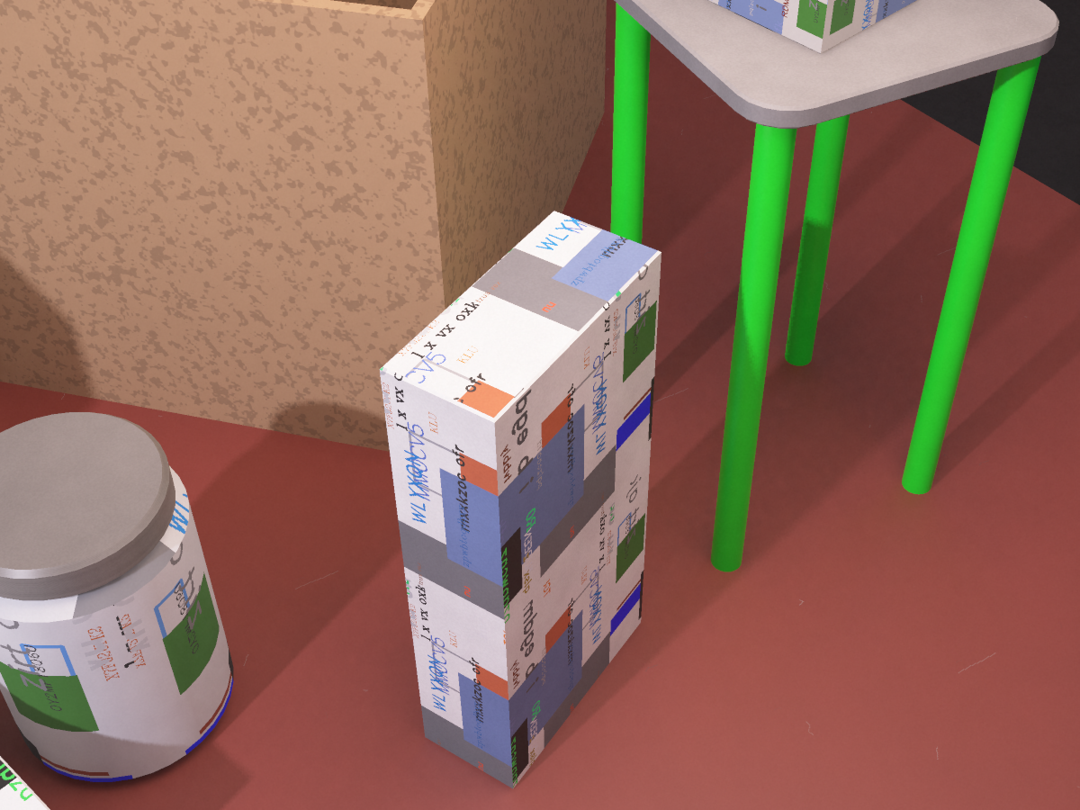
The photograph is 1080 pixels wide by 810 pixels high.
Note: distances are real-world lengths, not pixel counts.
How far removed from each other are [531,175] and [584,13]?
0.11 meters

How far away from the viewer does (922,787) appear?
52.3 cm

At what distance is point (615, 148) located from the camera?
0.56 metres

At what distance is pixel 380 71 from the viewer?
51.2cm

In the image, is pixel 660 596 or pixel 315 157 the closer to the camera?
pixel 315 157

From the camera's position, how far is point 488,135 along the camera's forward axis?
60.4 centimetres

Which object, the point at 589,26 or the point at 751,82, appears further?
the point at 589,26

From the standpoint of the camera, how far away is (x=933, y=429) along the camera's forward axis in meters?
0.60

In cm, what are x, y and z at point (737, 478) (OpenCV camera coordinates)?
(7.7, 2.9, 55.8)

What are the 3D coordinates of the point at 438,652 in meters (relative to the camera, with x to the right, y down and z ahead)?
(-0.035, 0.086, 0.494)

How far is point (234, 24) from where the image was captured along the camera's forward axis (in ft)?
1.69

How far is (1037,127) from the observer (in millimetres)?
2171

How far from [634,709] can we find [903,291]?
11.48 inches

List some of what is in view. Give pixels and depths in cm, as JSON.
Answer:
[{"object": "jar", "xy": [104, 600], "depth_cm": 46.2}]

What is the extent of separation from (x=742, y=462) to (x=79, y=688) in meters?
0.25

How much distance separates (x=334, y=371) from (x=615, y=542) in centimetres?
17.2

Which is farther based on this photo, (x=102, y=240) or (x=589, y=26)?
(x=589, y=26)

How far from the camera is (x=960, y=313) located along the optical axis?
1.826 ft
